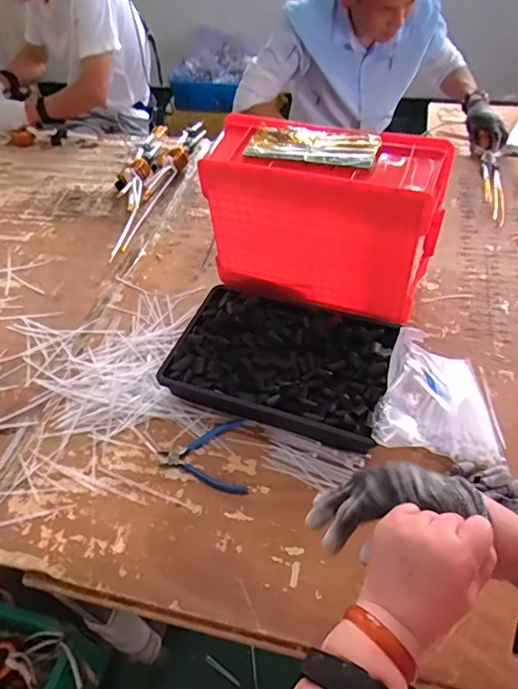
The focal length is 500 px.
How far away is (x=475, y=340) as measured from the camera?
2.953ft

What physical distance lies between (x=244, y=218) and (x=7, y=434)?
54.2cm

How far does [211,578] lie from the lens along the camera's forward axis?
2.202 feet

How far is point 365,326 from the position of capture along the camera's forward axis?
33.77 inches

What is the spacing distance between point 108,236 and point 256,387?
58.8 cm

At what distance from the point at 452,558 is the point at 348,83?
1.26 meters

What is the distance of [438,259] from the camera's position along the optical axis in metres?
1.02

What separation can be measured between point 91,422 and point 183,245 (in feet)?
1.55

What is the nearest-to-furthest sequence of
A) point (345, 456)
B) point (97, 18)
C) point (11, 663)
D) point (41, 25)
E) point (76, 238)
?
point (345, 456), point (11, 663), point (76, 238), point (97, 18), point (41, 25)

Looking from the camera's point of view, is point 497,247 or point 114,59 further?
point 114,59

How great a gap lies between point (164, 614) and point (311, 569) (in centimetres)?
20.0

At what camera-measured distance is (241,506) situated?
2.402ft

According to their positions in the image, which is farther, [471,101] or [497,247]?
[471,101]

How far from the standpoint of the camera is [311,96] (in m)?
1.36

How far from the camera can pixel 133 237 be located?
115.2cm

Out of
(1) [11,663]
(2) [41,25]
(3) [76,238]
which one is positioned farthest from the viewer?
(2) [41,25]

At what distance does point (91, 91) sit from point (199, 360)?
1134 mm

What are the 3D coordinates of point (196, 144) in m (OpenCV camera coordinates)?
(-0.174, -0.557, 1.397)

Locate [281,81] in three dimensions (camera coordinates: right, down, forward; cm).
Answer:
(5.7, -67.3, 128.3)

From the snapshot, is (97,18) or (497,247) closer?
(497,247)

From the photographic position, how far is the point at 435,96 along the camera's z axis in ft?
5.00

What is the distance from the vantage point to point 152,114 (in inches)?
67.73

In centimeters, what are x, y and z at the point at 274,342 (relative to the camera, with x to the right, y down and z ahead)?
(2.7, -0.4, 88.3)
